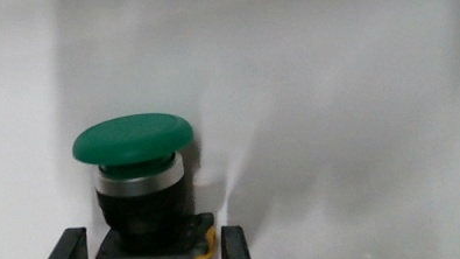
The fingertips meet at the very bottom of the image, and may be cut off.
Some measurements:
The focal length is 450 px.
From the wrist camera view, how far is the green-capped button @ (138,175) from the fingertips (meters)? Something like 0.038 meters.
